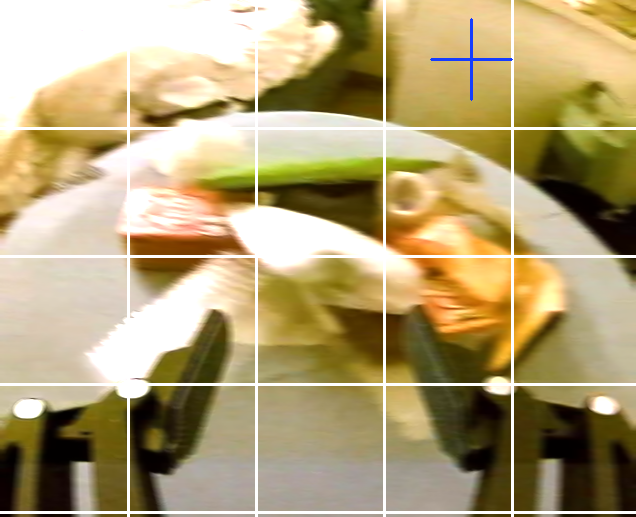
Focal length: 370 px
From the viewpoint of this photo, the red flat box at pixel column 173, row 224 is 0.216 metres away.
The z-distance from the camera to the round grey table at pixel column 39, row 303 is 0.193 metres.
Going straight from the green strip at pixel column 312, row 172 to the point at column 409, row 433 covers 0.156 metres.
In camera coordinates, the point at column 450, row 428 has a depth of 0.073 metres.
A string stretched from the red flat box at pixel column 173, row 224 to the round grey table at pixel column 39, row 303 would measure 0.109 metres.
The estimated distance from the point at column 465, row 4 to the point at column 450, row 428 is 0.735 metres.
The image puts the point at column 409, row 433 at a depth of 0.182 metres.
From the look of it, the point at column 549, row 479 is 0.159 metres from the camera.
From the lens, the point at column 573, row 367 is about 0.213 metres away.
